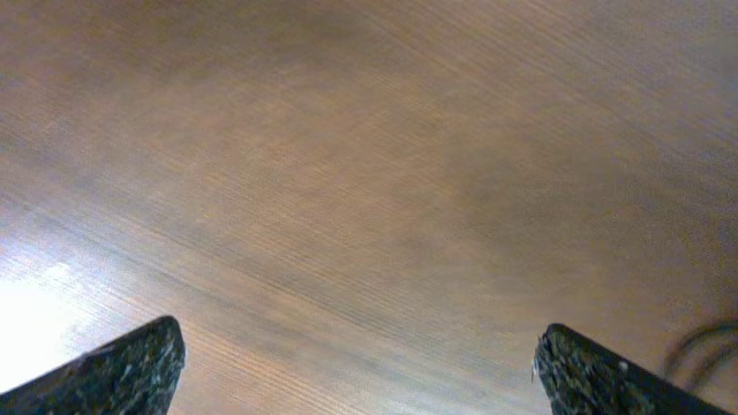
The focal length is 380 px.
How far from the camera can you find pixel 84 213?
0.188m

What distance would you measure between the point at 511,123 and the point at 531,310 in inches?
3.97

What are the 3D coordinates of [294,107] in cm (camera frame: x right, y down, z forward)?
(-3.9, -5.2, 19.3)

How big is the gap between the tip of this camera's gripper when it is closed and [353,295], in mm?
102

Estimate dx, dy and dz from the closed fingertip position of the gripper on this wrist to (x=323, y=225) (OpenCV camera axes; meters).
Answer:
(-0.023, -0.025, 0.099)

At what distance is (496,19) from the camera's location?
0.197 meters

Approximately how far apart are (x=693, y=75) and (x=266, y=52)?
23.1cm

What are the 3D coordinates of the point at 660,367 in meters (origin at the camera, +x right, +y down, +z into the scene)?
(0.161, 0.088, 0.206)

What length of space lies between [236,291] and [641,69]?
0.247 m

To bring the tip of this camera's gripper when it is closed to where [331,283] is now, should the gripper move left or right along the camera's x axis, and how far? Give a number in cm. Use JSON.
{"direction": "left", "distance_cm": 1.9}

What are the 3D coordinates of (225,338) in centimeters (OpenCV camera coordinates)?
(-7.5, 6.7, 19.3)

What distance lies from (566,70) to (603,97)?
0.025 m

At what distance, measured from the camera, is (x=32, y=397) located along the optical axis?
0.057 meters

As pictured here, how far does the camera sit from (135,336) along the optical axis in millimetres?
79

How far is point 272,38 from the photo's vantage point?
192mm

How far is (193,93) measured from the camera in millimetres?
190

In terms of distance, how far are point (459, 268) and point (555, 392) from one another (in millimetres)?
107

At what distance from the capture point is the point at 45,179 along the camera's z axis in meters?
0.187

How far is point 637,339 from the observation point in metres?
0.204

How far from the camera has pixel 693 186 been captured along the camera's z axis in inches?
8.05

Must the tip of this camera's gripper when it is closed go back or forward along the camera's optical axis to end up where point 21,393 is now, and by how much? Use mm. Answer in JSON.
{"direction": "back", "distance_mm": 36}

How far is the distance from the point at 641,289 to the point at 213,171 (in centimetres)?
23.9
